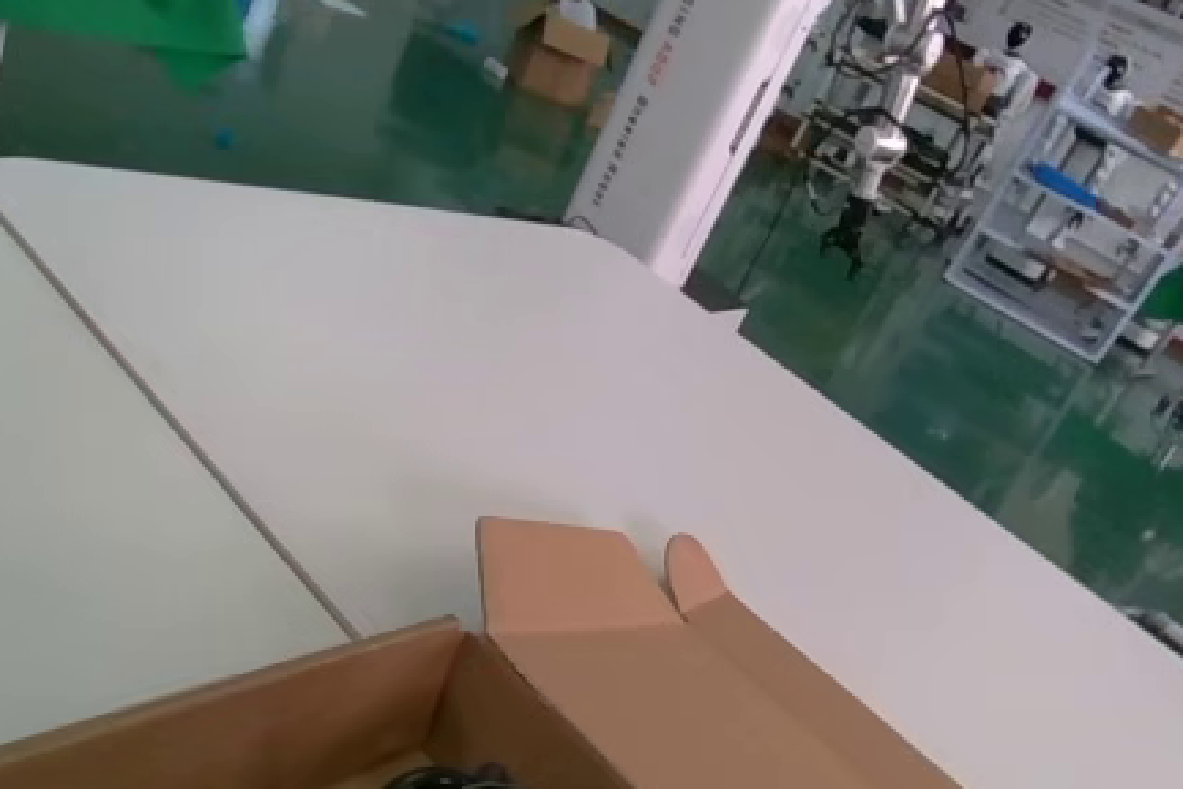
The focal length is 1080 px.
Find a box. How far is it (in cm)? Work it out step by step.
Pixel: (561, 58)
Endpoints: (518, 39), (599, 73)
Size in the image = sqrt((599 - 518)^2 + (73 - 39)^2) = 88 px
Physical size ≈ 48.2 cm
Depth = focal length * physical size / size in the image = 1080 * 48.2 / 88 = 591.5 cm
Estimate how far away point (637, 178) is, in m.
2.627
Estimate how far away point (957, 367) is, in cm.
467.3
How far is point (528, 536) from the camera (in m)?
0.427
